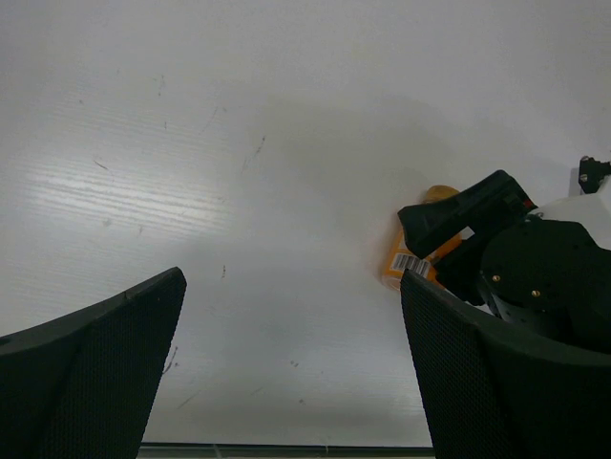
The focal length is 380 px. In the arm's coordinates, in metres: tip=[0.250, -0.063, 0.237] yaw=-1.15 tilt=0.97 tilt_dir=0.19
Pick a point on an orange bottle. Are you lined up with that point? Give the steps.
Orange bottle: at (402, 260)
Going straight down, the gripper lands at: (229, 260)
Offset right in the picture ≈ 0.162 m
Offset up in the picture ≈ 0.000 m
Picture right, in the arm's axes = (cos(yaw), sin(yaw)) = (cos(-1.15), sin(-1.15)) = (0.408, -0.913)
Picture up, in the arm's axes = (-sin(yaw), cos(yaw)) = (0.913, 0.408)
Move = offset right × picture right + offset up × picture up = 0.162 × (0.408, -0.913) + 0.000 × (0.913, 0.408) = (0.066, -0.148) m
Goal = tip + move = (0.250, -0.063) + (0.066, -0.148) = (0.316, -0.211) m
Distance to move = √(0.066² + (-0.148)²) = 0.162 m
Lined up (within 0.02 m)? 0.162 ≥ 0.02, so no
